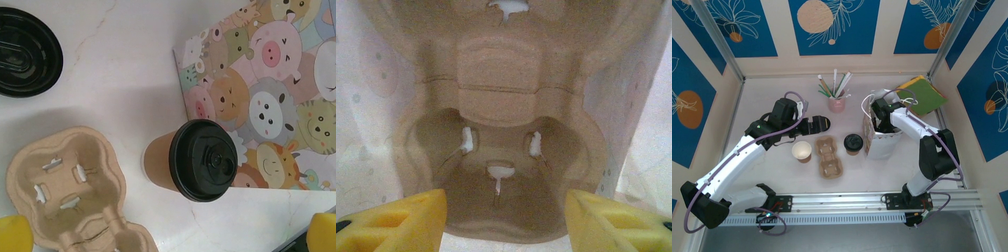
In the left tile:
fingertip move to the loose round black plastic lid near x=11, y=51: Left 16 centimetres, up 2 centimetres and forward 21 centimetres
